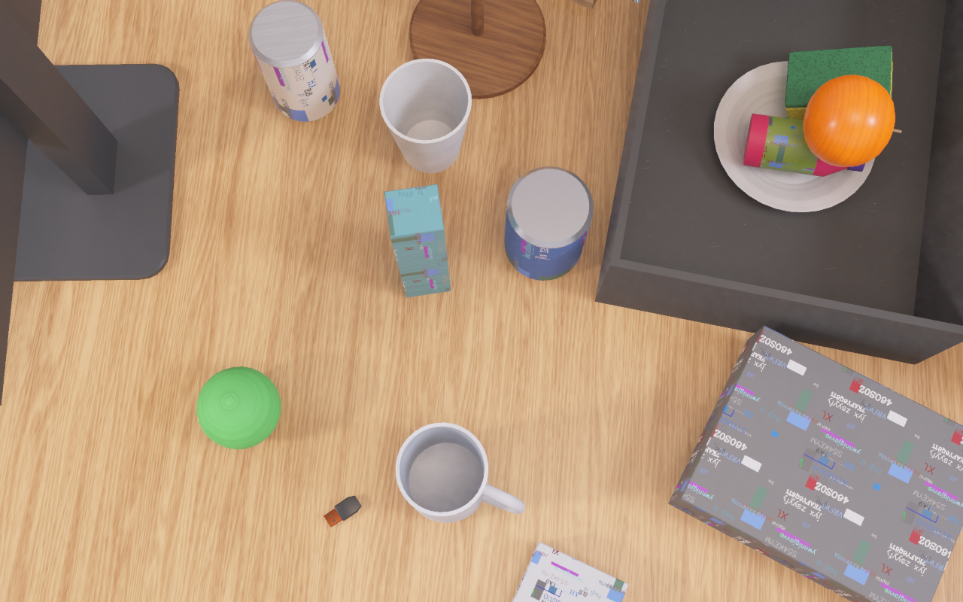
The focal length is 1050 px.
Q1. Not the pixel distance, the real one: how far is the cup at (426, 112) from the can at (547, 222), in cm? Format: JSON
A1. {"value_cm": 20.2}

Q2. Give me the direct distance from the box at (418, 239) to the mug at (448, 474). Report lengths in cm. Format: JSON
A2. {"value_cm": 23.5}

Q3. Tell me how far into the scene the cup at (426, 112) sits, measured from the camera. Report lengths in cm. Format: JSON
A3. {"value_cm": 101.2}

Q4. Find the distance between the mug at (448, 474) and the camera. Report lengths in cm. Format: JSON
A4. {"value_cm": 93.9}

Q5. Depth reading at the can at (547, 222), in cm? Format: JSON
A5. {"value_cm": 88.7}

Q6. Tell me how far into the scene the box at (418, 239) sits, measured from the camera. Report lengths in cm. Format: JSON
A6. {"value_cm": 82.3}

Q7. Pixel (655, 466) is how far from the camera, in cm? Format: JSON
A7. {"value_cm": 94.5}

Q8. What is the distance between the camera and pixel (221, 305), in cm? Format: JSON
A8. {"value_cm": 98.3}

